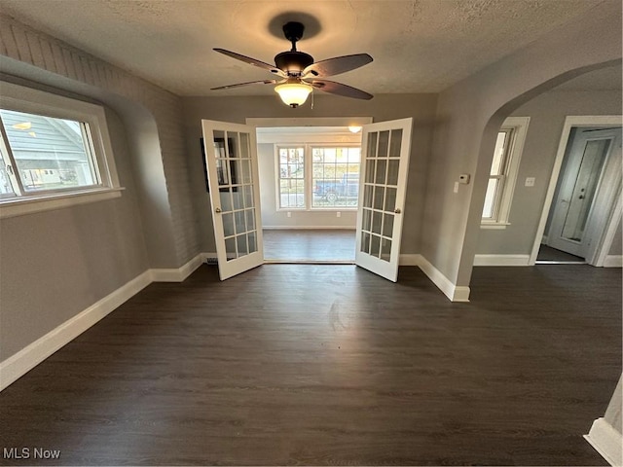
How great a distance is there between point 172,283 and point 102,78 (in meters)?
2.28

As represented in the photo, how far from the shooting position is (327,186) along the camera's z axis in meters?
6.20

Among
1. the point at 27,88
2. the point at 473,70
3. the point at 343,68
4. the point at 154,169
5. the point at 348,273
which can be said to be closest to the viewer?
the point at 343,68

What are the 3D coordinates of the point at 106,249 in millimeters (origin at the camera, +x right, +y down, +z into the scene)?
(-2133, 167, 2617)

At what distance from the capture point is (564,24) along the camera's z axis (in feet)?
4.99

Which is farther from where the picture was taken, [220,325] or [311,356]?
[220,325]

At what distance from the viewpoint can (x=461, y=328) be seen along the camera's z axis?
2.37m

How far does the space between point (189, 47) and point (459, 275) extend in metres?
3.28

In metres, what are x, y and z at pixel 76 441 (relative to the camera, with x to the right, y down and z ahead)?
(-1.31, 1.16, 1.40)

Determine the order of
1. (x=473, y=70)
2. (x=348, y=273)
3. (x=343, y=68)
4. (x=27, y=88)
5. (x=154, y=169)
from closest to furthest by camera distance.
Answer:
(x=343, y=68) → (x=27, y=88) → (x=473, y=70) → (x=154, y=169) → (x=348, y=273)

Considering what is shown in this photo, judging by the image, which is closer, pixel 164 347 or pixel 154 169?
pixel 164 347

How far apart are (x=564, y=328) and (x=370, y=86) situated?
10.3ft

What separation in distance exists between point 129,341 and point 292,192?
4.61m

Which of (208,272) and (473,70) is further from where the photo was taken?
(208,272)

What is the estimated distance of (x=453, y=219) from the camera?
2854mm

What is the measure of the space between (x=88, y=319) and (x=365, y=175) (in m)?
3.45

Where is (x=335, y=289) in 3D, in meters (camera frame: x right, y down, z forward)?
(0.29, 0.69, 3.09)

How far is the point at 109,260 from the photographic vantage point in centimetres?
265

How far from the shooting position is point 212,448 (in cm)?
137

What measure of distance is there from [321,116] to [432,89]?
4.55 feet

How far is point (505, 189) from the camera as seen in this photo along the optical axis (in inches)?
138

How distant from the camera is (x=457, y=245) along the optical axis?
109 inches

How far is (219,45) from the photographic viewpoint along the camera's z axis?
6.07 ft
